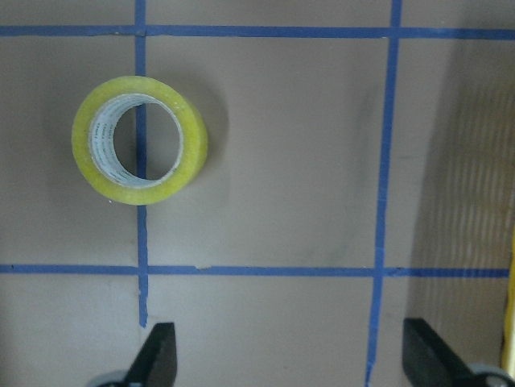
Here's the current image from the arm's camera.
Query: The tape seen at (106,104) closer than 200 mm to the fingertips?
Result: no
